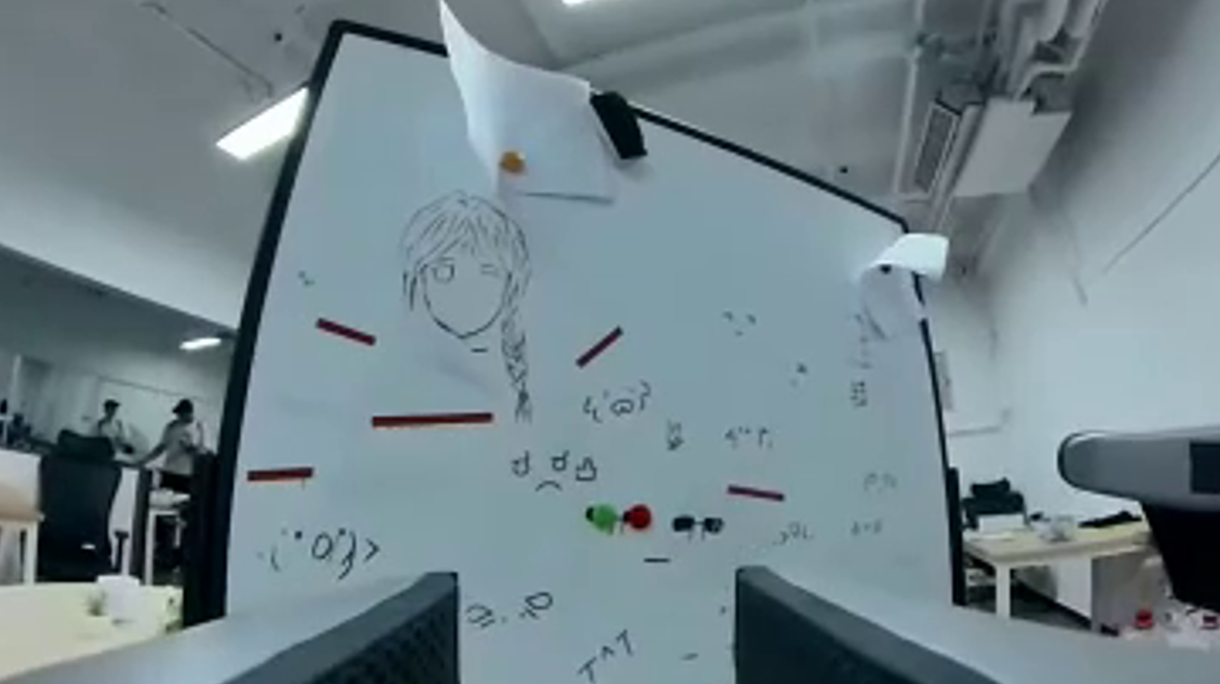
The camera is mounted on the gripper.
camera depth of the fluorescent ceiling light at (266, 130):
233.5 centimetres
